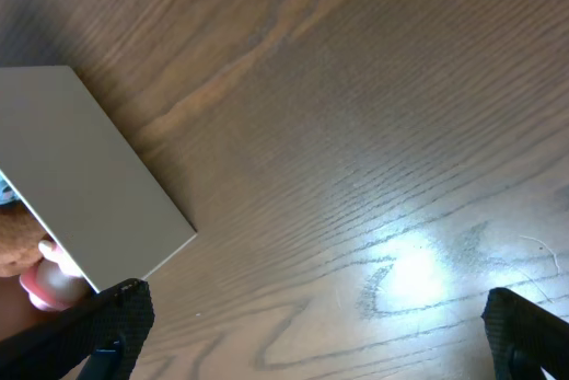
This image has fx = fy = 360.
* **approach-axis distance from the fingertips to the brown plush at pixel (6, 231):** 17.9 centimeters
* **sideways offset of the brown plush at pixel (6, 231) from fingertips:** 26.2 centimeters to the left
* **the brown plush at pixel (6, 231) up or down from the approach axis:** down
